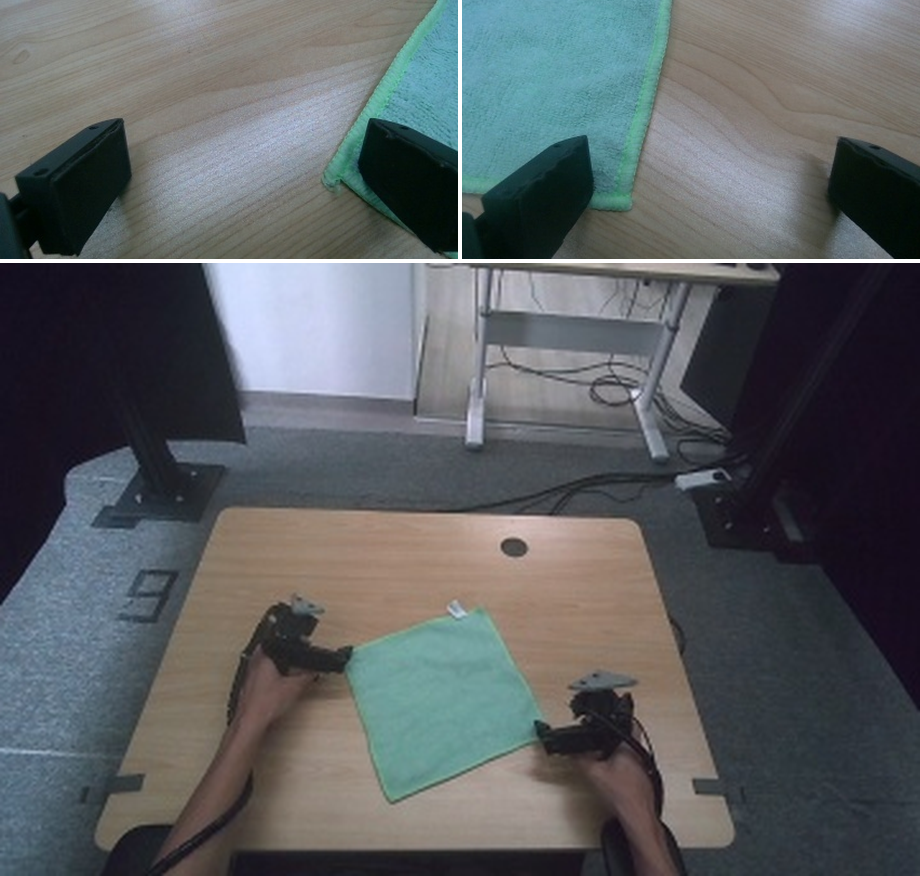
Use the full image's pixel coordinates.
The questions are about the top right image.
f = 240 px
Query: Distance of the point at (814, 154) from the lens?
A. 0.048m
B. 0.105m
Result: B. 0.105m
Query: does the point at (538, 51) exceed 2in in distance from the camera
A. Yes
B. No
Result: A. Yes
